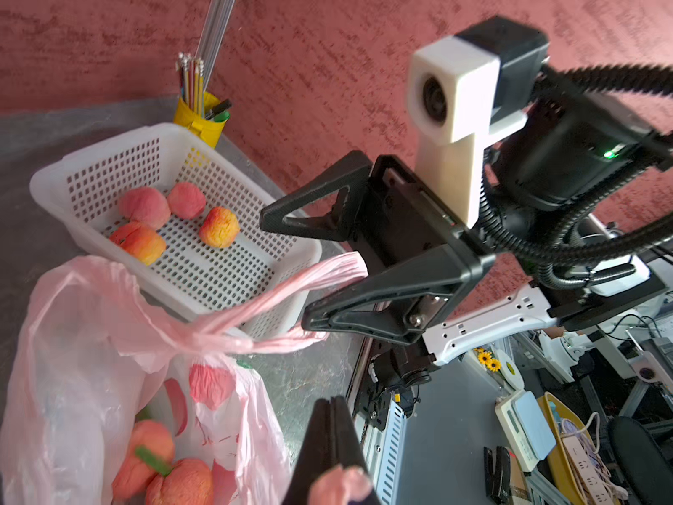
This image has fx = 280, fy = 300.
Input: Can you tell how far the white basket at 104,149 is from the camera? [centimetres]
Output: about 38.1 cm
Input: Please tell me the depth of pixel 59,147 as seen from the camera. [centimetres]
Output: about 45.3 cm
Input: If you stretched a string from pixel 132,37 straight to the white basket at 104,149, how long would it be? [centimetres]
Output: about 30.1 cm
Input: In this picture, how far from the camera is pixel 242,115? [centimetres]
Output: about 77.3 cm
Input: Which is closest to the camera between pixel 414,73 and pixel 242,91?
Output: pixel 414,73
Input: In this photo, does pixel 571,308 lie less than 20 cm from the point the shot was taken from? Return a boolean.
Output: false
